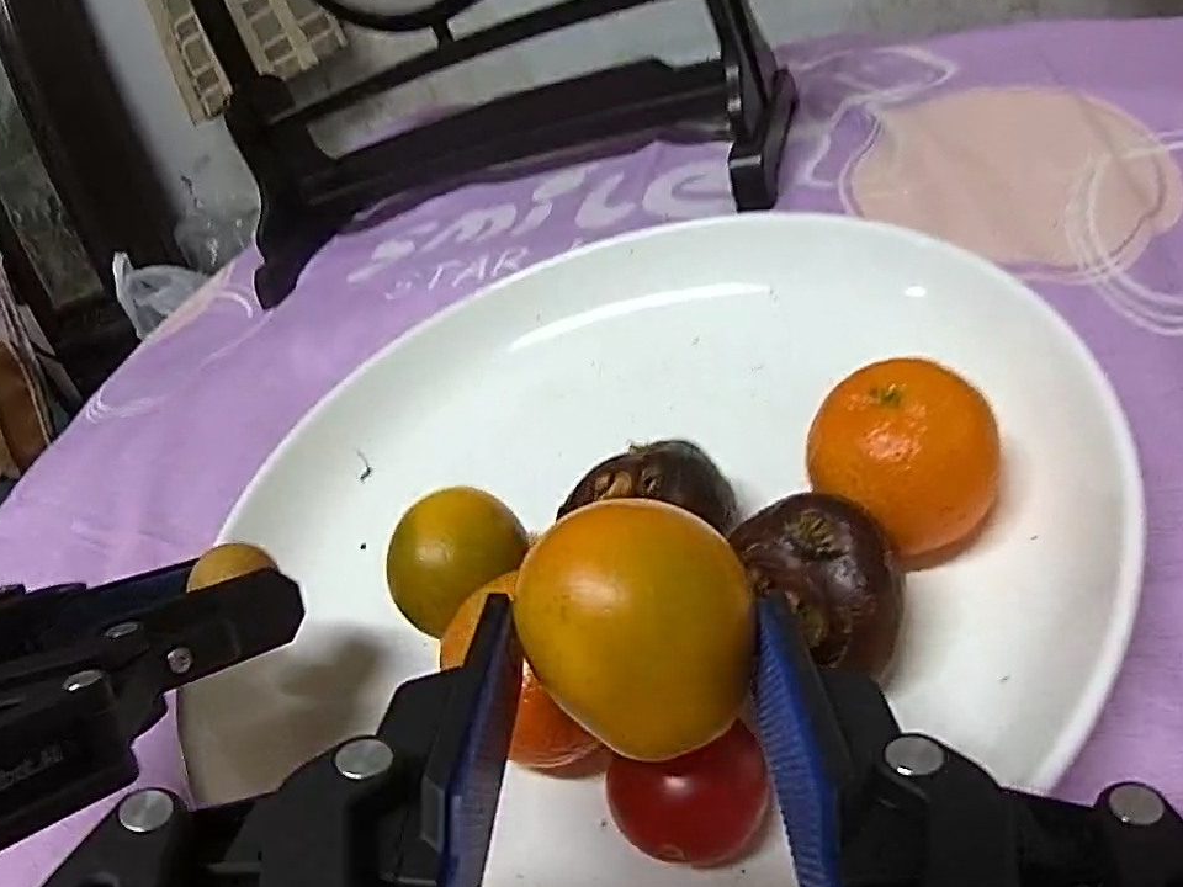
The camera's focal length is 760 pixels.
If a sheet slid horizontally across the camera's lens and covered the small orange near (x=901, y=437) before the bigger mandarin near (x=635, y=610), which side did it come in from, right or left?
Right.
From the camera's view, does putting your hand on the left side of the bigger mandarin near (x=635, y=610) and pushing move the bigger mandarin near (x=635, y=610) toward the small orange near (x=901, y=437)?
Yes.
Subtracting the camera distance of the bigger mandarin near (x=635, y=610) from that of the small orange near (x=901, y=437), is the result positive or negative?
Positive.
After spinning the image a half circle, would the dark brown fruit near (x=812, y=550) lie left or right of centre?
Left.
